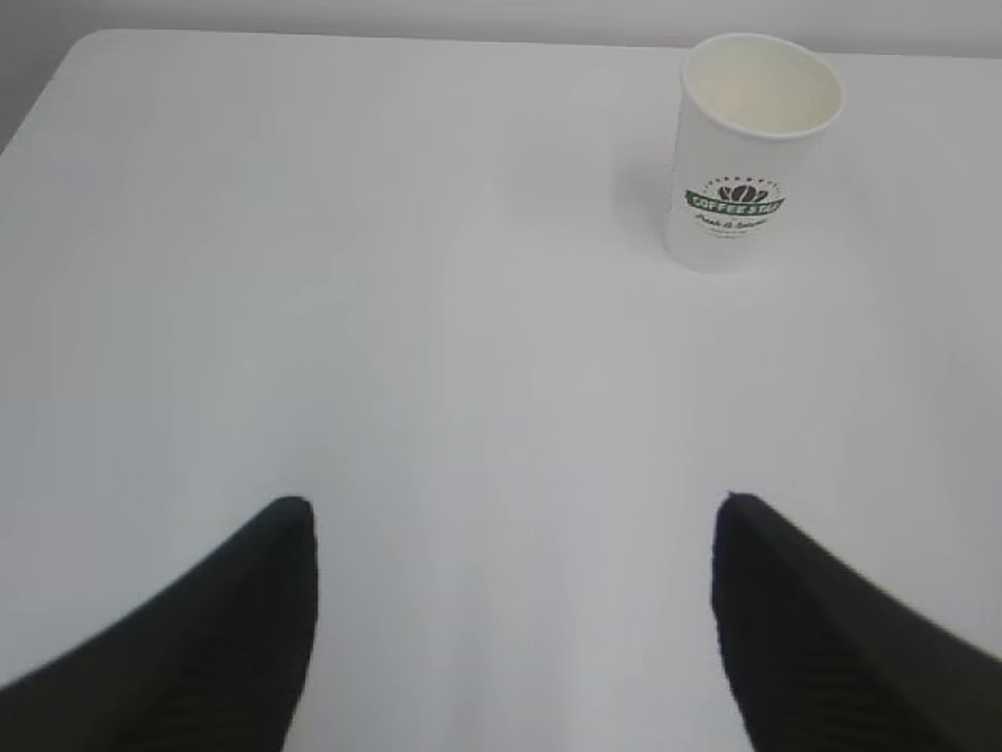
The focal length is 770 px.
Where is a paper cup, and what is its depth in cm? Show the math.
Position in the image: (760, 97)
Opposite edges: (744, 263), (767, 36)
Size in the image = sqrt((767 - 744)^2 + (263 - 36)^2) = 228 px
Real size: about 11.6 cm
Depth = focal length * real size / size in the image = 770 * 11.6 / 228 = 39.2 cm
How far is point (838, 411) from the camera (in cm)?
37.8
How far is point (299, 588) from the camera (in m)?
0.10
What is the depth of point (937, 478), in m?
0.36
